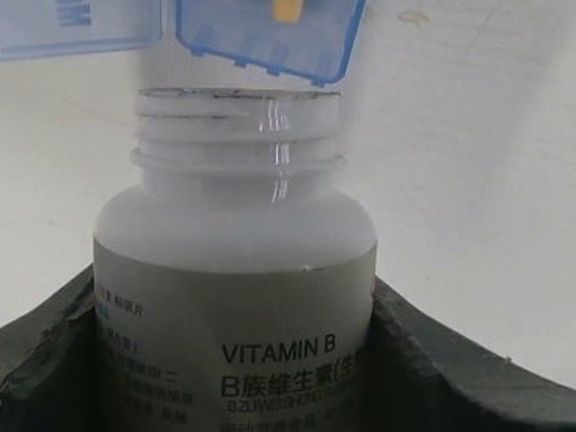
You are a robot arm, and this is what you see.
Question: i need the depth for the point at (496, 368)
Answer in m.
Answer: Approx. 0.085 meters

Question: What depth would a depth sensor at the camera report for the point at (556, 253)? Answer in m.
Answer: Approx. 0.200 meters

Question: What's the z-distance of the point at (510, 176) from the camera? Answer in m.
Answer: Approx. 0.178 meters

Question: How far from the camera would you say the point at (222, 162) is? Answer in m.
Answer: Approx. 0.093 meters

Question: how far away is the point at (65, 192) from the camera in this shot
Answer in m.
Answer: Approx. 0.231 meters

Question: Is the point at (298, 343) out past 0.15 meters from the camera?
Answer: No

